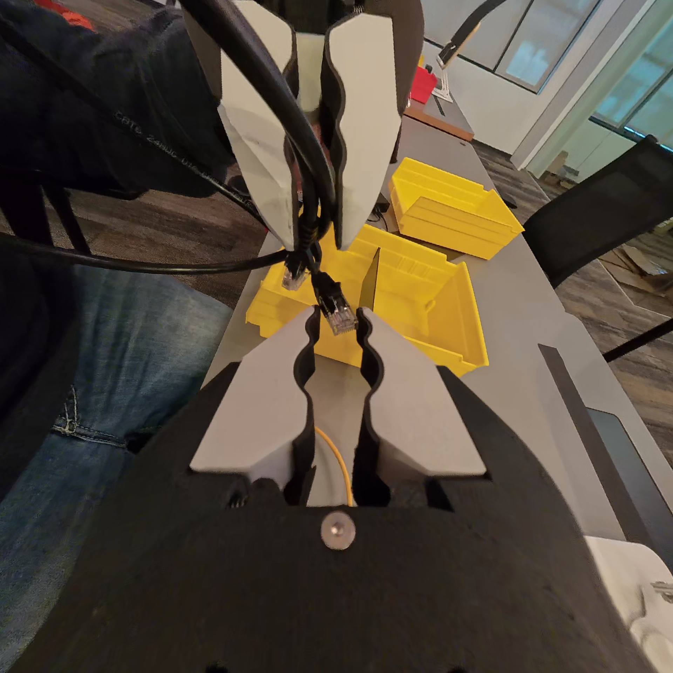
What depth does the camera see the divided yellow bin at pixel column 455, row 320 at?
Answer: 42.8 cm
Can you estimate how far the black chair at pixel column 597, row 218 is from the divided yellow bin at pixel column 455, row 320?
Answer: 100.7 cm
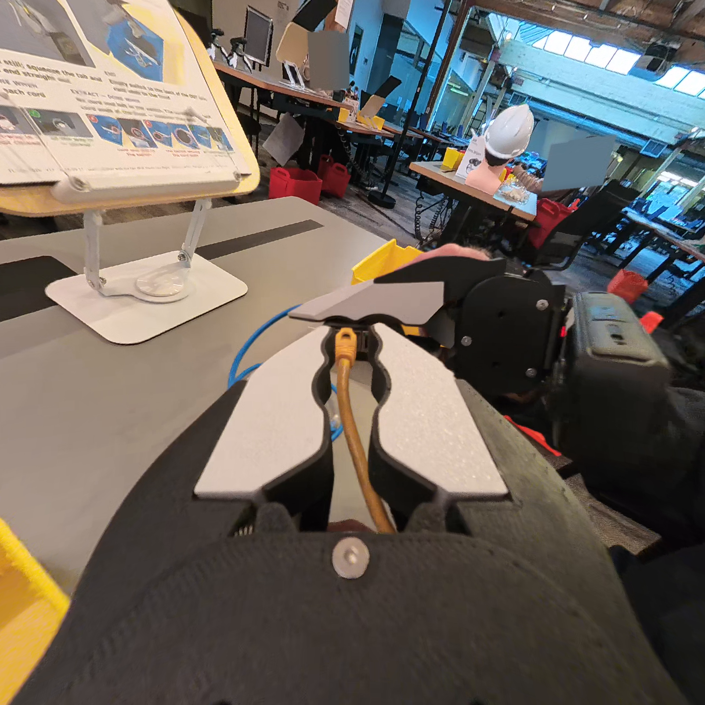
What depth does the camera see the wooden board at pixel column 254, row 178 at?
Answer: 45.6 cm
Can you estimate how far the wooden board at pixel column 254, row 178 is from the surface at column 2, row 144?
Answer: 27.1 cm
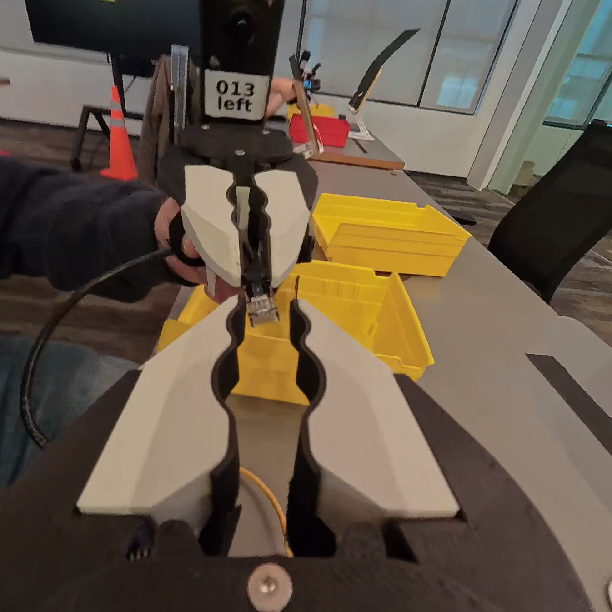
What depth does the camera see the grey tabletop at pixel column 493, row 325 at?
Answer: 70.4 cm
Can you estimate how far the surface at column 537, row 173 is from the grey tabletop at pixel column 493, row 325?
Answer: 551.2 cm
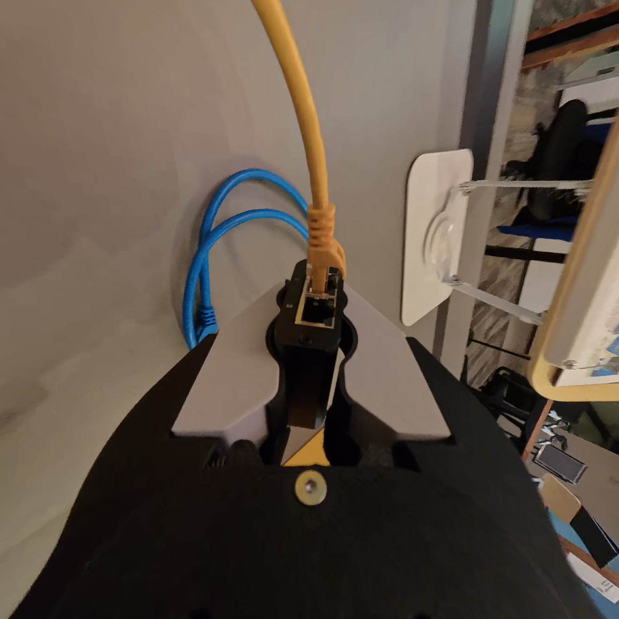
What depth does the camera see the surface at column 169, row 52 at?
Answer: 13.4 cm
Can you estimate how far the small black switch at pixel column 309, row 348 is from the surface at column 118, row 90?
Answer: 15.7 cm
